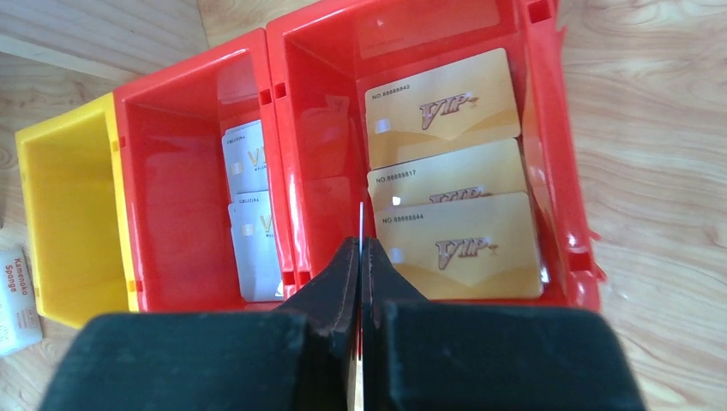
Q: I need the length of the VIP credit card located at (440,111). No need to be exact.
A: about 9 cm
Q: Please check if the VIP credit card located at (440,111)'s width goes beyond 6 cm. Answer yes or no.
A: no
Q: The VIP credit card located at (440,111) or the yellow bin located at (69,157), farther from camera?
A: the yellow bin
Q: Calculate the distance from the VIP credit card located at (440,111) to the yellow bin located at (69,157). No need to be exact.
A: about 29 cm
